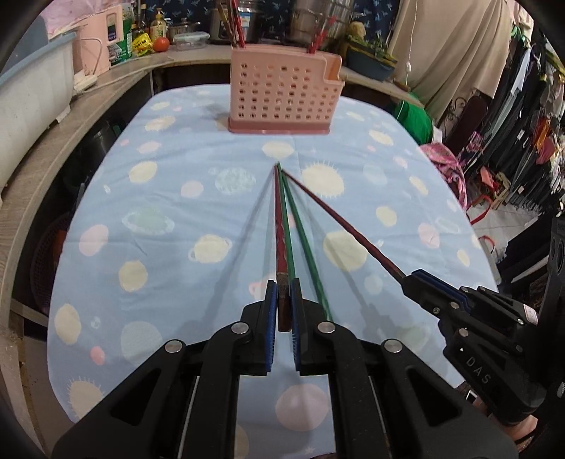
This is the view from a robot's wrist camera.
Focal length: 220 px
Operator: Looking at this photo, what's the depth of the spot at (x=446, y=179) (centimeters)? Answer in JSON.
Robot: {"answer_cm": 92.8}
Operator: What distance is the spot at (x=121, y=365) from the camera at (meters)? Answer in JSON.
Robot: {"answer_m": 0.128}
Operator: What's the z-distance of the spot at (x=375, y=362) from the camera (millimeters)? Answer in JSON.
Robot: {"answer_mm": 64}
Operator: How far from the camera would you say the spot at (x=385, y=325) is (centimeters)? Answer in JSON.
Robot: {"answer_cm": 19.6}
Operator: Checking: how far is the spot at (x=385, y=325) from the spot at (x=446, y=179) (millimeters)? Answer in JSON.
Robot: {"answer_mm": 1138}
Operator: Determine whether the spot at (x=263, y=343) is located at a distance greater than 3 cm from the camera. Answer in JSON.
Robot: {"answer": true}
